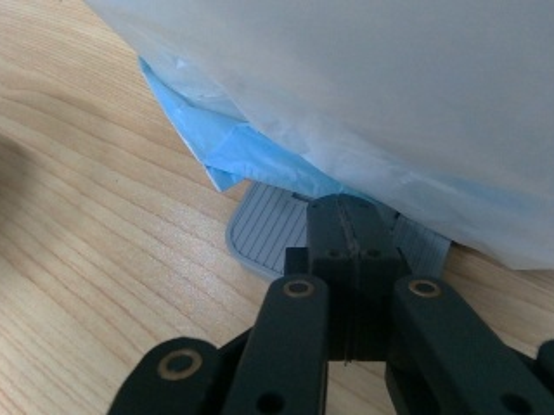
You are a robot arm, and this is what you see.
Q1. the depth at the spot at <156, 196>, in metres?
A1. 0.158 m.

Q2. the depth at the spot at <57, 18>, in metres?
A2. 0.281 m.

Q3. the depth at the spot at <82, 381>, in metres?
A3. 0.117 m.

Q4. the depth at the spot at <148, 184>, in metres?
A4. 0.163 m.

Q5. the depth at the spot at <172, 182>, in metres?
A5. 0.161 m.

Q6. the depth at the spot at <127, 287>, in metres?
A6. 0.134 m.

